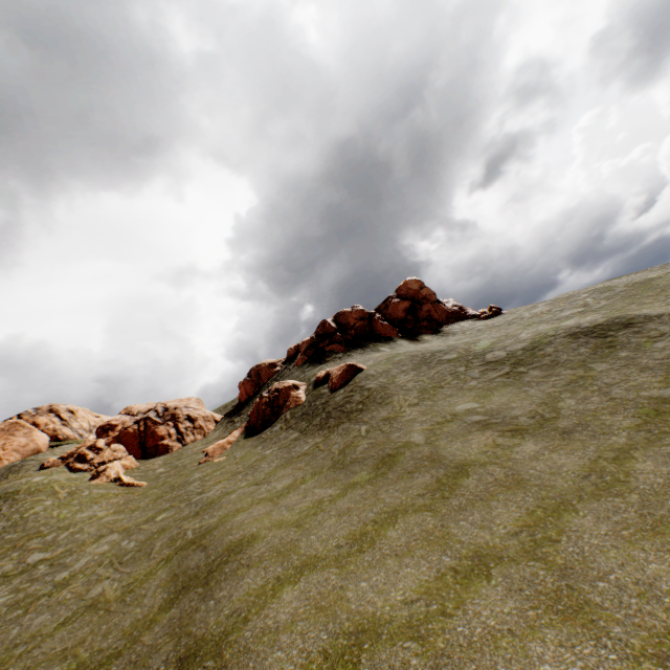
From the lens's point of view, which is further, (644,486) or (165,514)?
(165,514)

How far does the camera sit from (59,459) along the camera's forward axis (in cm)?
2902

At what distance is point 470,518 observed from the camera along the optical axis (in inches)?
342

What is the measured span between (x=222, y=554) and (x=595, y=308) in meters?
30.1

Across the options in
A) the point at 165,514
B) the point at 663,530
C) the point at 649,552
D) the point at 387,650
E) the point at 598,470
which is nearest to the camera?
the point at 387,650

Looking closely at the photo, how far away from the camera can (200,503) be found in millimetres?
16797

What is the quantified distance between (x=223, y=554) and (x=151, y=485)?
55.5 feet

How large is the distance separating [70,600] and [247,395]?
30.2 meters

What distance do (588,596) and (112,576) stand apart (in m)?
15.5

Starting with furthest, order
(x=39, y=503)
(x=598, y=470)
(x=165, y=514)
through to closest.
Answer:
(x=39, y=503), (x=165, y=514), (x=598, y=470)

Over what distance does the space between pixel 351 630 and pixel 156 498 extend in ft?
61.6

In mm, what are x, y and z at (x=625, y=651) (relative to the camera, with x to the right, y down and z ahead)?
(4062, 4427, 4684)

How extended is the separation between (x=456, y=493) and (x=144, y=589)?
10674 millimetres

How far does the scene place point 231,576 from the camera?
928cm

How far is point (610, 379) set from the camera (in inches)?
542

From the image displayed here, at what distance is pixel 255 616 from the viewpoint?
7.34m

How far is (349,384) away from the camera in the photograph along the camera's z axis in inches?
938

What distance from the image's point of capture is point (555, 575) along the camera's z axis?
6.26m

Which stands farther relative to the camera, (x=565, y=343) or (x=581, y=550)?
(x=565, y=343)

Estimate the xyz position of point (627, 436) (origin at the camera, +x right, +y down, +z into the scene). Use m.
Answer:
(9.07, 3.13, 10.38)

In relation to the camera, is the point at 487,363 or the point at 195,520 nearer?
the point at 195,520

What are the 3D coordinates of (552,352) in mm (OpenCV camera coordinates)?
(11581, 921, 17859)

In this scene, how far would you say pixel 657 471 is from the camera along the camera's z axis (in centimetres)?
847
